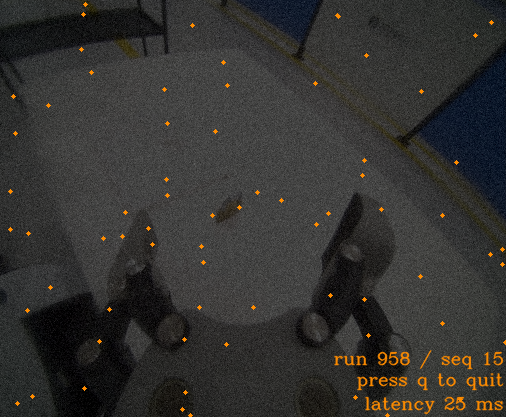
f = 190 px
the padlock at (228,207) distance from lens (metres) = 0.290
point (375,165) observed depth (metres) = 1.441
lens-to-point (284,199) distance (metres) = 0.360
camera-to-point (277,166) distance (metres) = 0.397
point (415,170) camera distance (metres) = 1.513
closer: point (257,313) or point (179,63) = point (257,313)
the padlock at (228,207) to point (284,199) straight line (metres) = 0.120
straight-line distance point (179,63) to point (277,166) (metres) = 0.397
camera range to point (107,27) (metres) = 0.825
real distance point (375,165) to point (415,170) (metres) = 0.408
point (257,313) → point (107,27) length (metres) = 1.311
